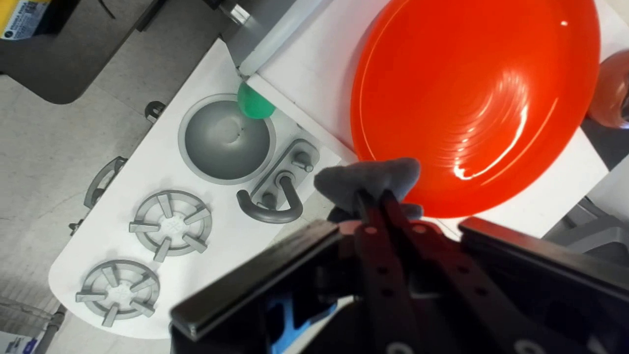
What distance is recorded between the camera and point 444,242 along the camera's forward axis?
0.399 ft

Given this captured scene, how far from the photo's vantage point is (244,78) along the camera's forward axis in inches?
8.75

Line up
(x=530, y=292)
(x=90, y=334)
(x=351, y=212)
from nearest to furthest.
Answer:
1. (x=530, y=292)
2. (x=351, y=212)
3. (x=90, y=334)

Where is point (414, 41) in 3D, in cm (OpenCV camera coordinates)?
(6.7, -8.9, 23.7)

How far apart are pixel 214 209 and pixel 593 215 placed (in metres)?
1.031

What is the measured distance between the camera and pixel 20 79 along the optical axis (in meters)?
0.288

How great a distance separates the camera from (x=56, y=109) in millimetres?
907

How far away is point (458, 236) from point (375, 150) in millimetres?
128

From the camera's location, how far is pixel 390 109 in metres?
0.251

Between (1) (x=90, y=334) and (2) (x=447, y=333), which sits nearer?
(2) (x=447, y=333)

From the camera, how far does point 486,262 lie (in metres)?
0.114

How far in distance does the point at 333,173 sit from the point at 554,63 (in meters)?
0.194

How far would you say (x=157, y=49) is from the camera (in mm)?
910

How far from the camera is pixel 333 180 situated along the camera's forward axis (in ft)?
0.592

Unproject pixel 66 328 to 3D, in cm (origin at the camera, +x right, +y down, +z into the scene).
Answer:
(-80.9, 49.7, 118.2)

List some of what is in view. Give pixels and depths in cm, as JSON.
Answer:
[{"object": "sink", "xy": [214, 149], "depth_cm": 63.9}, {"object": "grey toy", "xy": [366, 178], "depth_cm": 17.2}, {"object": "orange plate", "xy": [442, 73], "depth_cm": 25.1}, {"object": "faucet", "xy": [274, 217], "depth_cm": 51.4}]

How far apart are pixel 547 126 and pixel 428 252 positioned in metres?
0.224

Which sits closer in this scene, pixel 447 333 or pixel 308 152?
pixel 447 333
